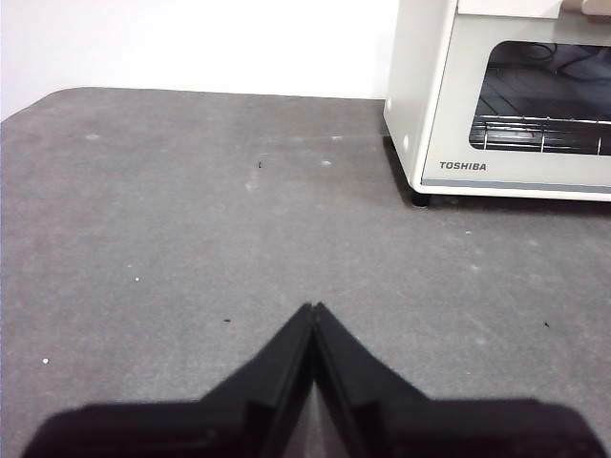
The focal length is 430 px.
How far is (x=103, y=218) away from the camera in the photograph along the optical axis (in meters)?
0.379

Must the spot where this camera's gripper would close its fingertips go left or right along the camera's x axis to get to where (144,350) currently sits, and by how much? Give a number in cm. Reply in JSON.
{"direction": "left", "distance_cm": 10.1}

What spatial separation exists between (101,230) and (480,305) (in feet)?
1.003

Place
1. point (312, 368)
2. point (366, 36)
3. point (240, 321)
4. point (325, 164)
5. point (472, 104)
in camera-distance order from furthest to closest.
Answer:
point (366, 36), point (325, 164), point (472, 104), point (240, 321), point (312, 368)

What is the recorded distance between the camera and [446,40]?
32.0 centimetres

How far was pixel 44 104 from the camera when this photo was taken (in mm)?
621

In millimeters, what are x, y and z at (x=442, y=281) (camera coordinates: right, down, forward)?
(99, 39, 330)

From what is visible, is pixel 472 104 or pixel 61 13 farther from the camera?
pixel 61 13

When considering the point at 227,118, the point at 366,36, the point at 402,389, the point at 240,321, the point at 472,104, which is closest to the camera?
the point at 402,389

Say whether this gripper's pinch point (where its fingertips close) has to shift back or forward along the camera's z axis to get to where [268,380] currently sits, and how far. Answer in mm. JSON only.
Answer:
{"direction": "back", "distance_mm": 47}

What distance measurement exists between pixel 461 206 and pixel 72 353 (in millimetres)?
348

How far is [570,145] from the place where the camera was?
0.370 m

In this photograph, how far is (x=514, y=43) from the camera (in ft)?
1.059

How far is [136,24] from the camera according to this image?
2.106ft

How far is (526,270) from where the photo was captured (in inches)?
13.64

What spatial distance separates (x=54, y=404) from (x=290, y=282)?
159 mm

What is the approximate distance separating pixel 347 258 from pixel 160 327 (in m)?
0.149

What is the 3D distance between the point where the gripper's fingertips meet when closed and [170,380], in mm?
149

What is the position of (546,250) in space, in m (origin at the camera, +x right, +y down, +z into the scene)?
(0.199, 0.018, 0.371)

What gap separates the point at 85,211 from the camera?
0.388m

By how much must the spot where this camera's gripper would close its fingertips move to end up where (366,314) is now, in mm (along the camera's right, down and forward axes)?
(37, 31, 164)

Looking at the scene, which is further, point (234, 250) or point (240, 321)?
point (234, 250)

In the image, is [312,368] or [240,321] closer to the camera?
[312,368]

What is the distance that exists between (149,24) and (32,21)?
0.171 meters

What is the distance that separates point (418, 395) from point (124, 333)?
236mm

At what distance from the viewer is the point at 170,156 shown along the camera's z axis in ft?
1.618

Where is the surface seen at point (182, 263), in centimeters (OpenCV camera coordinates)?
(-10.0, 2.6, 33.3)
